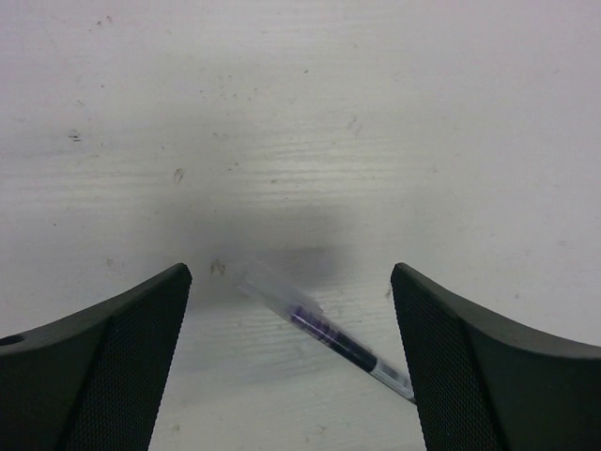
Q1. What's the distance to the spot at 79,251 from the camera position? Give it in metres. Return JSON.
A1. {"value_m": 0.157}

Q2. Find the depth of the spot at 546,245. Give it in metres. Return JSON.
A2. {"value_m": 0.208}

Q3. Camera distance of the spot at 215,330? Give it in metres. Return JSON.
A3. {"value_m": 0.174}

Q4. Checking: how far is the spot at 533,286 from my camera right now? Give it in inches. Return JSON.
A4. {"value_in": 8.3}

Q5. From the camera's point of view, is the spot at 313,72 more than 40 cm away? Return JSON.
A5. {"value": false}

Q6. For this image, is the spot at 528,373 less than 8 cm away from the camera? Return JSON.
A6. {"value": true}

